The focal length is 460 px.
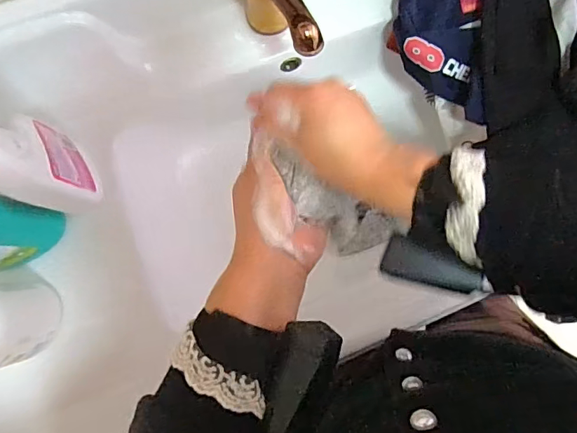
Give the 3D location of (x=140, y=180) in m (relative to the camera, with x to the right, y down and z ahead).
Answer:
(-0.184, -0.050, 0.601)

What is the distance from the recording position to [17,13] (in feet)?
1.687

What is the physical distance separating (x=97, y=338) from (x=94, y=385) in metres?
0.049

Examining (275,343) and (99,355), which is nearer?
(275,343)

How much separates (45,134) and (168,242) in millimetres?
194

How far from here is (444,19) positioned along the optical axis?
0.558 m

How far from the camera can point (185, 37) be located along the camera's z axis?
57.1cm

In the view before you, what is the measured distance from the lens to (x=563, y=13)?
499 millimetres

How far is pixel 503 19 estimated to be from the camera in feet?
1.744

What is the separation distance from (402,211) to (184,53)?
390 mm

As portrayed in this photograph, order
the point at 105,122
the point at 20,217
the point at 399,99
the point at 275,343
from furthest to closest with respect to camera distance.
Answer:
the point at 399,99
the point at 105,122
the point at 20,217
the point at 275,343

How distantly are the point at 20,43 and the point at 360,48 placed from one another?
0.444 meters

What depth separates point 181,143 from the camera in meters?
0.611

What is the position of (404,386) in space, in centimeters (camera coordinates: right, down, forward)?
(8.0, 11.2, 32.3)

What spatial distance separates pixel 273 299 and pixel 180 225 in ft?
1.063

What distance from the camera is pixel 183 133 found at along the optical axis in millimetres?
609

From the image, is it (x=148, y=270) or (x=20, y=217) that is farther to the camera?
(x=148, y=270)

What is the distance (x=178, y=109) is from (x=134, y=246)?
18.1cm

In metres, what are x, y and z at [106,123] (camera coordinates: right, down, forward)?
(-0.222, -0.119, 0.580)

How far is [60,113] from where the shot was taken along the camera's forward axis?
57.3 centimetres

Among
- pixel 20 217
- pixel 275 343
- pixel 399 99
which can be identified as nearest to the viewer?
pixel 275 343

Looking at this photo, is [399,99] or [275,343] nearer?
[275,343]

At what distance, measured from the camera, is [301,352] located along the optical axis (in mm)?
304
